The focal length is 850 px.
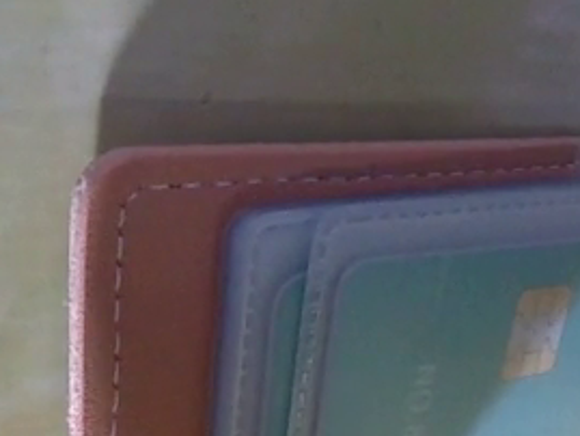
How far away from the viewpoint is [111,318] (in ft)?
0.24

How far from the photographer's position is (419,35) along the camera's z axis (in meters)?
0.09

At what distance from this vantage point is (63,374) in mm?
77

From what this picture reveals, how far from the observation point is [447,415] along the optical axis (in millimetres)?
92

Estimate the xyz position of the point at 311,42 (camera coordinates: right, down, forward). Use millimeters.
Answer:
(2, -16, 82)

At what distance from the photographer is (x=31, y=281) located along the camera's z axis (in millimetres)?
73

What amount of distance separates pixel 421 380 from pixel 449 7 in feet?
0.12

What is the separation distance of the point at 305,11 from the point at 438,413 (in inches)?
1.72

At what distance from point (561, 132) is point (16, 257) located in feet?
0.21

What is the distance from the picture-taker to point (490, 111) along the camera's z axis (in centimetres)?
9.6

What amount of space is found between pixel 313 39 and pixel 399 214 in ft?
0.06

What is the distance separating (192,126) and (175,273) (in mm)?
13

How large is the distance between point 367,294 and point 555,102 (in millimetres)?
37

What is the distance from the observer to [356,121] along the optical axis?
8.7 cm

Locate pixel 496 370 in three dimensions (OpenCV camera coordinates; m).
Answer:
(0.023, 0.017, 0.093)

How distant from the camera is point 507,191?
0.09m

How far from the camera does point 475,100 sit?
95 mm

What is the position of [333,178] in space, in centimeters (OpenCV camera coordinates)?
(0.4, -0.4, 8.2)
